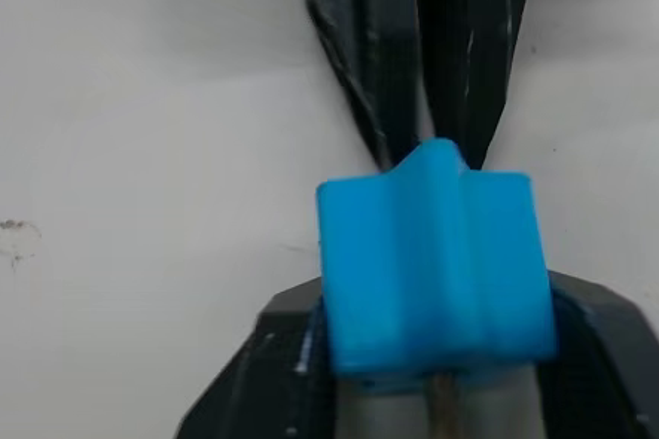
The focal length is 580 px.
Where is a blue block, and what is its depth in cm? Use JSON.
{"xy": [436, 283], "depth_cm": 7.5}
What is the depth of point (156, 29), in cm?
12.6
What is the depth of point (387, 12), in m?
0.094
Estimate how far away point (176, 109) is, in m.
0.119
